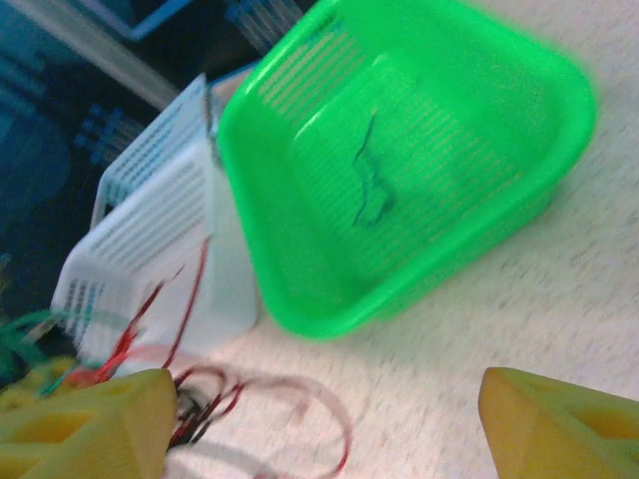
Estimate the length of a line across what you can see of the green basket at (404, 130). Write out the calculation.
Actual span ≈ 26.4 cm
Edges: (246, 235), (528, 39)
Apparent span = √((528 - 246)² + (235 - 39)²) = 343 px
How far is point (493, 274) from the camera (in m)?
0.31
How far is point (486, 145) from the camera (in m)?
0.35
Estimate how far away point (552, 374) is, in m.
0.26
